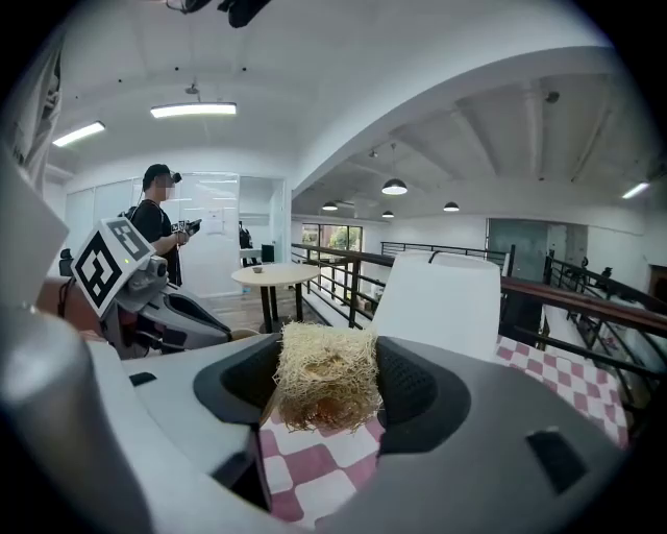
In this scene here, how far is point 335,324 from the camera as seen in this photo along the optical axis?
1804mm

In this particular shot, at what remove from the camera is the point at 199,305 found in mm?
168

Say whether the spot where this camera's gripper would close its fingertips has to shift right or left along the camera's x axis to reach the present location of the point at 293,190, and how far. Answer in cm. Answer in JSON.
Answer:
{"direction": "left", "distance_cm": 78.2}

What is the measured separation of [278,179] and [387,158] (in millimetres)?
3217

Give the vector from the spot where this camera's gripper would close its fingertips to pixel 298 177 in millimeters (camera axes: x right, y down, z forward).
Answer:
(-625, -1752, 2802)

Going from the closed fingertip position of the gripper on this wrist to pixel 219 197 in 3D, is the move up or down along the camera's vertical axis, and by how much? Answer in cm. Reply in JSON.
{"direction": "up", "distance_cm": 132.7}

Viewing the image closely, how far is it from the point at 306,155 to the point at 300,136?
0.74 m

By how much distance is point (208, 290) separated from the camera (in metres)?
2.72

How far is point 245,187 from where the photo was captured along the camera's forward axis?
3054 millimetres

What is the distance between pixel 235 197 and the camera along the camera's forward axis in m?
2.75

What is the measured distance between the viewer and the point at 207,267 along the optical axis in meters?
2.67

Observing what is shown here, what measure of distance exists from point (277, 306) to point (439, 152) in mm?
5529

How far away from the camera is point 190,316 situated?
14.0 centimetres

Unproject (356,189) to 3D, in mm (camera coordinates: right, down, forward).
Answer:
(1116, -3065, 6194)

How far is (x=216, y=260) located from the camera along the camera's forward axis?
2.74 m

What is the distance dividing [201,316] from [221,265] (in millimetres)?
3329

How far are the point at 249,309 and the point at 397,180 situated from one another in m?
3.65

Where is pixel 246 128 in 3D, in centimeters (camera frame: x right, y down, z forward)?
(-172.1, -275.6, 243.6)

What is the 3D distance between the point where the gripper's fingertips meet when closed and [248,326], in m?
2.24

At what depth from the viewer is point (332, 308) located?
2.16m

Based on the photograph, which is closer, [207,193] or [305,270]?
[305,270]

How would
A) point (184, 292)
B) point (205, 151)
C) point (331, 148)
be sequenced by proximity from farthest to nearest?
point (205, 151) > point (331, 148) > point (184, 292)

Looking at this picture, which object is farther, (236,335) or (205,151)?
(205,151)

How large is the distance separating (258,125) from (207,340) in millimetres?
4025

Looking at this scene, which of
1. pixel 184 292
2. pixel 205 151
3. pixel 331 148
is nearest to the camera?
pixel 184 292

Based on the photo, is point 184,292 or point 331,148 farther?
point 331,148

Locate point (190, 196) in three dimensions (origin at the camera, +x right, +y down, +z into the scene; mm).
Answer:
(-2682, -1267, 2302)
